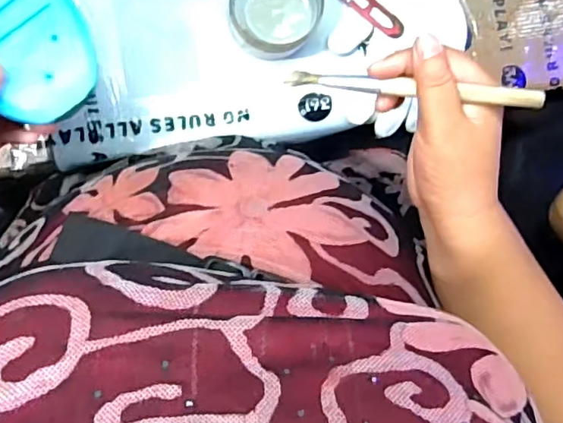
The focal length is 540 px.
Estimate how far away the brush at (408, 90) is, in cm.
32.8
